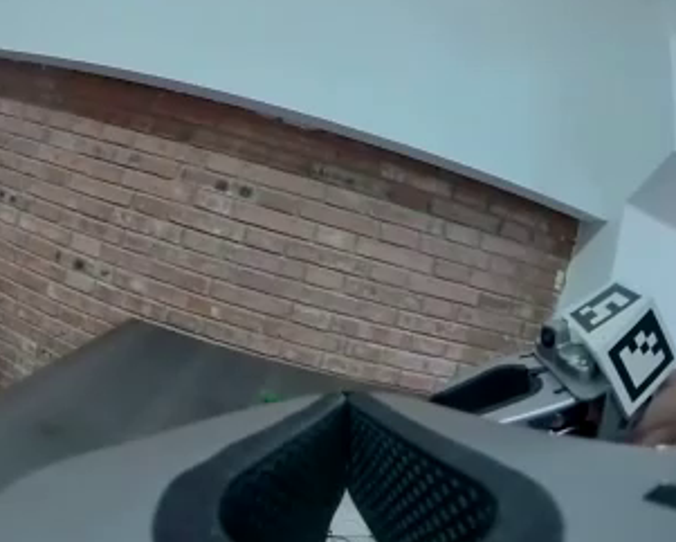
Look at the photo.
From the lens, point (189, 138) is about 890 millimeters away.
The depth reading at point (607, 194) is 858 millimeters.
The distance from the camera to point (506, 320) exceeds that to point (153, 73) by 301 millimeters.
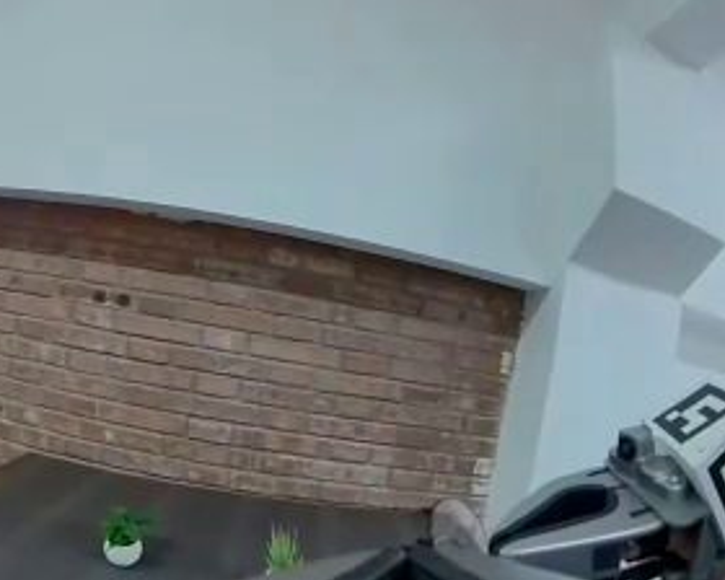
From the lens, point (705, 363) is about 1016 millimeters away.
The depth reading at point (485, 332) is 1041 millimeters.
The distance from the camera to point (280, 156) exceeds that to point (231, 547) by 246 millimeters.
